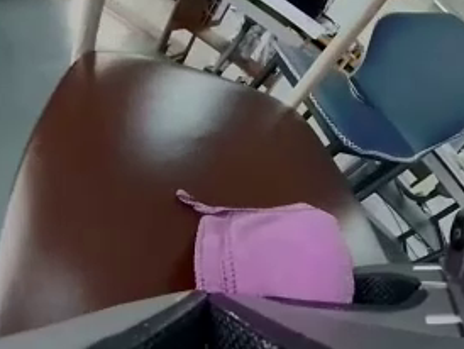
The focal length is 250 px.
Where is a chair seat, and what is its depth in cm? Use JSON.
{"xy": [99, 232], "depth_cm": 16.1}
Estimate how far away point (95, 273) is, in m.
0.145
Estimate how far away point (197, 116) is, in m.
0.276
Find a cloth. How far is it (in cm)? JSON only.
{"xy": [290, 251], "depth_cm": 13.4}
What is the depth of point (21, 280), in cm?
12.3
